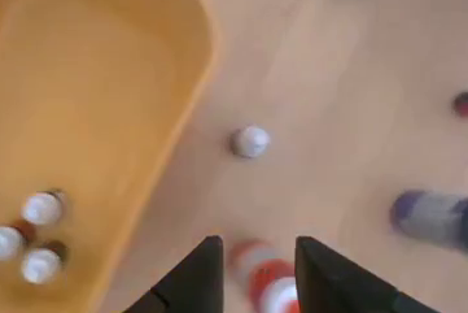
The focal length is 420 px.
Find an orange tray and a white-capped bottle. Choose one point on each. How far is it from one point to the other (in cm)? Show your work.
Orange tray: at (40, 99), depth ~ 26.0 cm
White-capped bottle: at (44, 261), depth ~ 23.2 cm
Difference across the image ~ 9.6 cm
Depth difference = 26.0 - 23.2 = 2.8 cm
Straight-line distance = sqrt(difference across the image**2 + depth difference**2) = sqrt(9.6**2 + 2.8**2) = 10.0 cm
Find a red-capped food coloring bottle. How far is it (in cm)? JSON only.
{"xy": [262, 270], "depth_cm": 22.5}
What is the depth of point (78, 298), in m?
0.264
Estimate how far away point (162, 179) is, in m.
0.275
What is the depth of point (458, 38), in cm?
29.4
